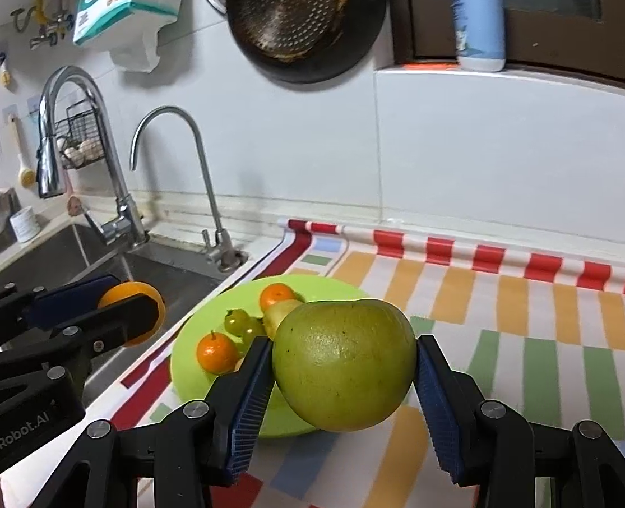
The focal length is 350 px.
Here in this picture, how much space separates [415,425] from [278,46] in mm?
434

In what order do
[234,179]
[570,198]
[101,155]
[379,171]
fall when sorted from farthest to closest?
[101,155] > [234,179] > [379,171] > [570,198]

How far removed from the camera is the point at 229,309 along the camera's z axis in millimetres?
362

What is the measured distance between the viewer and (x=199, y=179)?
2.039ft

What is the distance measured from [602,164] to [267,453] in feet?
1.505

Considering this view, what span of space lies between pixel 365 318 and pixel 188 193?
632 millimetres

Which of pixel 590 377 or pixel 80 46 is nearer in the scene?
pixel 590 377

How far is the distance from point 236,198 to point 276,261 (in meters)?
0.164

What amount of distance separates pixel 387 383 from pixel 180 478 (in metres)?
0.064

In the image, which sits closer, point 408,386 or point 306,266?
point 408,386

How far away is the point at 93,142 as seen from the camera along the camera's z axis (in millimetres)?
687

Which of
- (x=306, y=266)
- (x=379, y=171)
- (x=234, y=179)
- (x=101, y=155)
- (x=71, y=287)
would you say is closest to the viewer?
(x=71, y=287)

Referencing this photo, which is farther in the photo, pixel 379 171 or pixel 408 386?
pixel 379 171

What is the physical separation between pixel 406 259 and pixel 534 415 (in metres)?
0.276

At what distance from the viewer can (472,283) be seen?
0.395 m

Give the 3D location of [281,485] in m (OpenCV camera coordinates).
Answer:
(-0.027, 0.173, 0.217)

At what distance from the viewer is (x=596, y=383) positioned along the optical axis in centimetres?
22.8

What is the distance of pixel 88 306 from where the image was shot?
6.04 inches

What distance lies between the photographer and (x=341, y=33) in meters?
0.334

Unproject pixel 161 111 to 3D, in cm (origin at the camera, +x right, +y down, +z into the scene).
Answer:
(-18.7, -17.0, 36.7)

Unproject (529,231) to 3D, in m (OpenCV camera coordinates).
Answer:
(0.273, -0.028, 0.374)

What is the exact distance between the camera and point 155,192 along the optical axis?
71.3 centimetres

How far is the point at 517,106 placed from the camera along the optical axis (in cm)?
31.3
